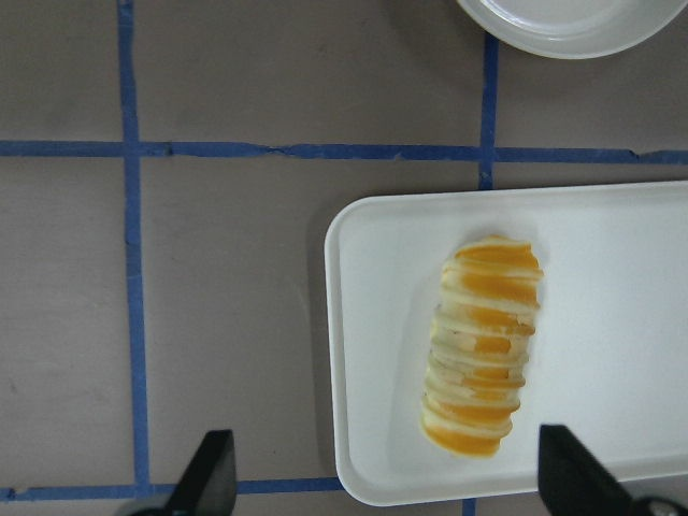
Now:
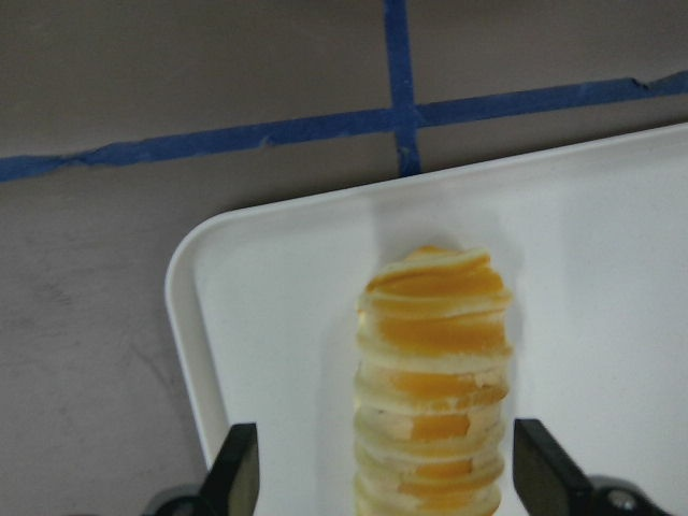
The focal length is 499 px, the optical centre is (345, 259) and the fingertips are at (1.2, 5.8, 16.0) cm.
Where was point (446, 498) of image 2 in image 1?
[490, 392]
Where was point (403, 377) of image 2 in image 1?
[475, 310]
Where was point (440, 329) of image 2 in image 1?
[501, 283]
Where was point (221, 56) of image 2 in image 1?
[380, 100]
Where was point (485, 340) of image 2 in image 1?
[526, 295]
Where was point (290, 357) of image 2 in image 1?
[391, 298]
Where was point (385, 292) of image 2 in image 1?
[468, 258]
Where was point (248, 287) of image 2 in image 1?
[372, 248]
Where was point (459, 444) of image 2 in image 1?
[503, 357]
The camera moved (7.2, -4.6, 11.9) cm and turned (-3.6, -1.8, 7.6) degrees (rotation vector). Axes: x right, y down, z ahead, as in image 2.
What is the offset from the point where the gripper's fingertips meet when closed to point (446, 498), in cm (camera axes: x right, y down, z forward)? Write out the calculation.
In image 1: (490, 392)
Lens distortion: small
Without the rotation = (490, 392) rotated by (3.6, 1.8, -7.6) degrees = (519, 339)
Shift in y = 339 - 498 = -159 px
Pixels from centre = 339 - 259 = 80 px
Depth = (focal length × move down - pixels from centre × move ahead) / shift = (499 × (-4.6) - 80 × 11.9) / (-159) = (-2295.4 - 952) / (-159) = -3247.4 / (-159) = 20.4 cm
Right of the camera = (x - centre x) × depth / focal length = (446 - 345) × 20.4 / 499 = 4.1 cm
Down from the camera = (y - centre y) × depth / focal length = (498 - 259) × 20.4 / 499 = 9.8 cm
Offset = (right, down, depth) - fingertips = (4.1, 9.8, 20.4) - (1.2, 5.8, 16.0) = (2.9, 4.0, 4.4) cm
If I closed now, would that point be between the fingertips? no
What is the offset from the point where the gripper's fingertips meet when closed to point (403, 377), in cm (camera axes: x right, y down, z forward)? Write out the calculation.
In image 1: (475, 310)
Lens distortion: small
Without the rotation = (475, 310) rotated by (3.6, 1.8, -7.6) degrees = (495, 260)
Shift in y = 260 - 377 = -117 px
Pixels from centre = 260 - 259 = 1 px
Depth = (focal length × move down - pixels from centre × move ahead) / shift = (499 × (-4.6) - 1 × 11.9) / (-117) = (-2295.4 - 11.9) / (-117) = -2307.3 / (-117) = 19.7 cm
Right of the camera = (x - centre x) × depth / focal length = (403 - 345) × 19.7 / 499 = 2.3 cm
Down from the camera = (y - centre y) × depth / focal length = (377 - 259) × 19.7 / 499 = 4.7 cm
Offset = (right, down, depth) - fingertips = (2.3, 4.7, 19.7) - (1.2, 5.8, 16.0) = (1.1, -1.1, 3.7) cm
If I closed now, would that point be between the fingertips? no
